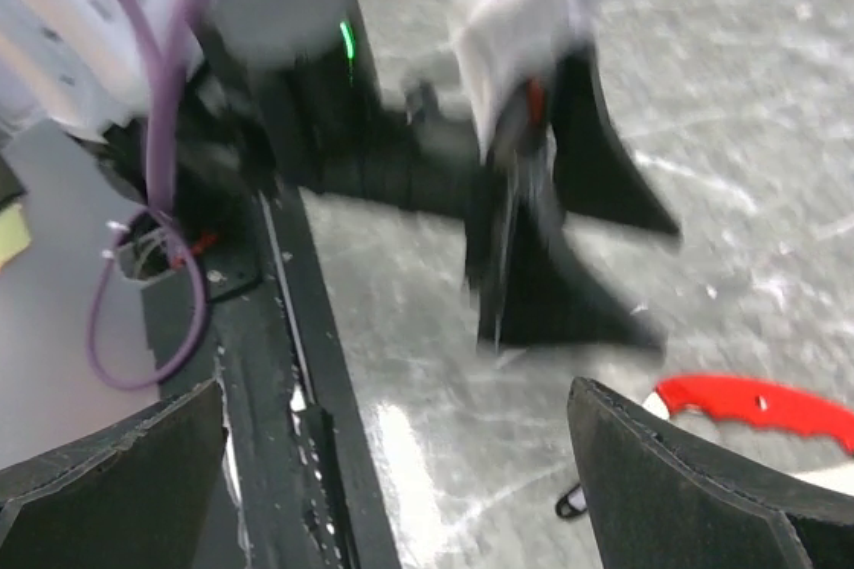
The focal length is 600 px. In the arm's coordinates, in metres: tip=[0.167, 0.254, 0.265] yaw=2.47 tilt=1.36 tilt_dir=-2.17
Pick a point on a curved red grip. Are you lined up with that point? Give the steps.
Curved red grip: at (758, 403)
Going straight down, the gripper lands at: (526, 529)
Error right in the image ≈ 0.145 m
Error up in the image ≈ 0.067 m
Image right, in the arm's axes = (cos(yaw), sin(yaw)) = (cos(2.47), sin(2.47)) = (-0.783, 0.622)
Image up, in the arm's axes = (-sin(yaw), cos(yaw)) = (-0.622, -0.783)
Move = error right × image right + error up × image up = 0.145 × (-0.783, 0.622) + 0.067 × (-0.622, -0.783) = (-0.155, 0.038) m
Goal = tip + move = (0.167, 0.254) + (-0.155, 0.038) = (0.012, 0.292) m
Distance to move = √((-0.155)² + 0.038²) = 0.160 m
Lined up (within 0.02 m)? 0.160 ≥ 0.02, so no
